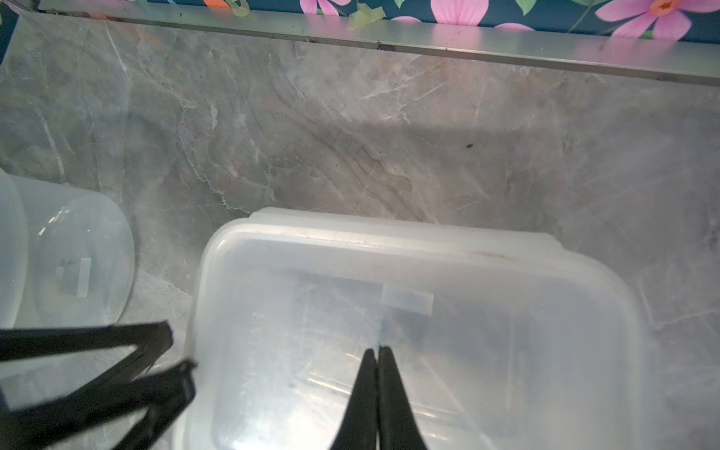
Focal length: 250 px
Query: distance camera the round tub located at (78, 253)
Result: I'd estimate 0.240 m.
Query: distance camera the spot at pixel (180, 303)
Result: I'd estimate 0.207 m.
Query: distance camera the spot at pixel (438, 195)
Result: I'd estimate 0.172 m.
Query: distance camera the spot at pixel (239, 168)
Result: I'd estimate 0.210 m.
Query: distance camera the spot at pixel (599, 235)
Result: I'd estimate 0.148 m.
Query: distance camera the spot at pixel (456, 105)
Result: I'd estimate 0.177 m.
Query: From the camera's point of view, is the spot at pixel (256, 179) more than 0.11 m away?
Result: Yes.
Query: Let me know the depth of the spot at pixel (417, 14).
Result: That's 0.193 m.
